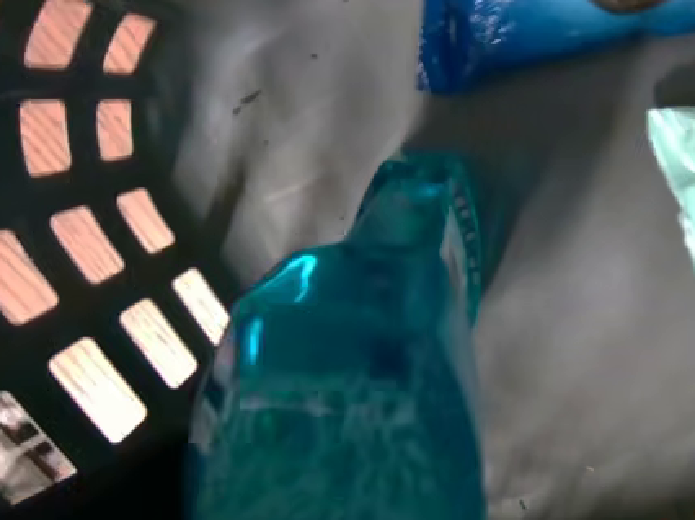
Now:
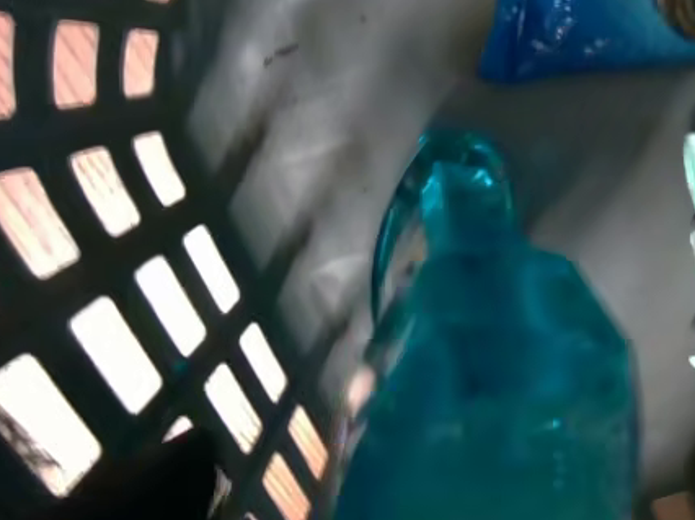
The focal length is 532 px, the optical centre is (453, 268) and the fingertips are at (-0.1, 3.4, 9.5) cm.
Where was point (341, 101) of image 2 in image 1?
[309, 138]
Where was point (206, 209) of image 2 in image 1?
[197, 254]
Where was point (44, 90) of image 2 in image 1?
[17, 163]
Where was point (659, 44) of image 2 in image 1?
[589, 24]
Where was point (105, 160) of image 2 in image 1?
[87, 218]
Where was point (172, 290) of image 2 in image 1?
[162, 332]
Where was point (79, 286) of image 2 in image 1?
[58, 330]
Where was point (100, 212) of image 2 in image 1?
[81, 264]
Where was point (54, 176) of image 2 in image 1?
[34, 236]
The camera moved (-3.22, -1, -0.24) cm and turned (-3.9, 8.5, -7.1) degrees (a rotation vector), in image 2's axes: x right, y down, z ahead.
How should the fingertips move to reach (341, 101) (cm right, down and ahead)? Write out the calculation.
In image 1: (309, 138)
Lens distortion: small
Without the rotation = (309, 138) rotated by (3.9, -8.5, 7.1) degrees = (237, 68)
Shift in x = 237 - 341 = -104 px
Pixels from centre = 237 - 453 = -216 px
Depth = (focal length × move right - pixels from centre × move ahead) / shift = (532 × (-3.22) - (-216) × (-0.24)) / (-104) = (-1713.04 - 51.84) / (-104) = -1764.88 / (-104) = 17.0 cm
Right of the camera = (x - centre x) × depth / focal length = (341 - 453) × 17.0 / 532 = -3.6 cm
Down from the camera = (y - centre y) × depth / focal length = (101 - 268) × 17.0 / 532 = -5.3 cm
From the fingertips = (right, down, depth) - fingertips = (-3.6, -5.3, 17.0) - (-0.1, 3.4, 9.5) = (-3.5, -8.7, 7.5) cm
Between the fingers? no
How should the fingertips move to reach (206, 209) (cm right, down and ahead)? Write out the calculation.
In image 1: (197, 254)
Lens distortion: small
Without the rotation = (197, 254) rotated by (3.9, -8.5, 7.1) degrees = (96, 175)
Shift in x = 96 - 206 = -110 px
Pixels from centre = 96 - 453 = -357 px
Depth = (focal length × move right - pixels from centre × move ahead) / shift = (532 × (-3.22) - (-357) × (-0.24)) / (-110) = (-1713.04 - 85.68) / (-110) = -1798.72 / (-110) = 16.4 cm
Right of the camera = (x - centre x) × depth / focal length = (206 - 453) × 16.4 / 532 = -7.6 cm
Down from the camera = (y - centre y) × depth / focal length = (209 - 268) × 16.4 / 532 = -1.8 cm
From the fingertips = (right, down, depth) - fingertips = (-7.6, -1.8, 16.4) - (-0.1, 3.4, 9.5) = (-7.5, -5.2, 6.9) cm
Between the fingers? no
